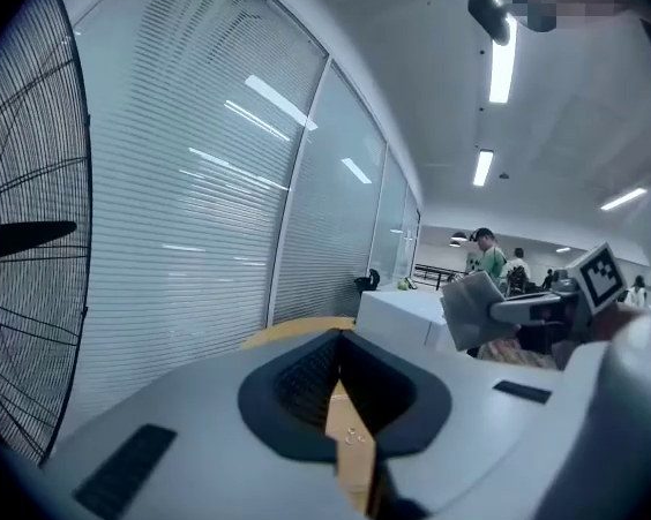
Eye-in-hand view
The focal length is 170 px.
the spot at (207, 228) or the spot at (472, 176) in front: The spot at (207, 228).
distance between the spot at (207, 228) and the spot at (472, 176): 4.41 meters.
the spot at (420, 145)–the spot at (201, 250) distance: 3.38 meters.
camera range to the spot at (357, 194): 1.27 meters.
the spot at (267, 213) distance to camera: 0.73 meters.
